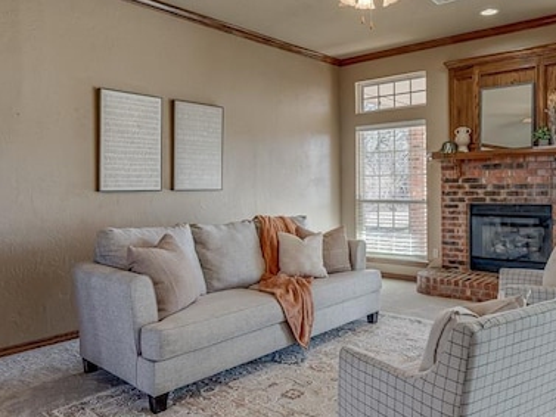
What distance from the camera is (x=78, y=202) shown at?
4.20 meters

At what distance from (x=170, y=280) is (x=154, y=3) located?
9.18 ft

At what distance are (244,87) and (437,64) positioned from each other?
2304 mm

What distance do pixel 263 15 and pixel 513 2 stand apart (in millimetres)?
2439

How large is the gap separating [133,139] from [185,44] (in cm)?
112

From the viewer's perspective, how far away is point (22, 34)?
3870 mm

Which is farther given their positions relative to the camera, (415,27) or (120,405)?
(415,27)

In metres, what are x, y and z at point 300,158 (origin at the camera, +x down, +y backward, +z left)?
(-0.63, -6.04, -0.30)

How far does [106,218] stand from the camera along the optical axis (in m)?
4.36

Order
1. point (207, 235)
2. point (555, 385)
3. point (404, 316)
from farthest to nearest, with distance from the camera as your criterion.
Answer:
point (404, 316) → point (207, 235) → point (555, 385)

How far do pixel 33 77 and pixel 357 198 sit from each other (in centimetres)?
393

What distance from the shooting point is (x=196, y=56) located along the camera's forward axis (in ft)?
16.3

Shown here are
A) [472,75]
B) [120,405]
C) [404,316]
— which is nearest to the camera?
[120,405]

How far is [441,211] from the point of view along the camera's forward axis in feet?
18.2

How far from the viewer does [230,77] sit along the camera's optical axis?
5.28 m

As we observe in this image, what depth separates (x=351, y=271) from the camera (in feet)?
13.4

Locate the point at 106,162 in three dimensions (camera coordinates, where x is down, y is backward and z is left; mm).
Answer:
(-391, -4314, 1391)

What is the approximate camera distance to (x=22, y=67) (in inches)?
153

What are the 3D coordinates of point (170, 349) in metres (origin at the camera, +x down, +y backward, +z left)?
(0.75, -2.73, 0.55)

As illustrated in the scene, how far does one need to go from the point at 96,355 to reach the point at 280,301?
1.15 metres

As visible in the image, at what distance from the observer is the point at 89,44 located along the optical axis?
4.21 meters

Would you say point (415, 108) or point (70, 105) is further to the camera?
point (415, 108)

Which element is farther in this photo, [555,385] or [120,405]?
[120,405]
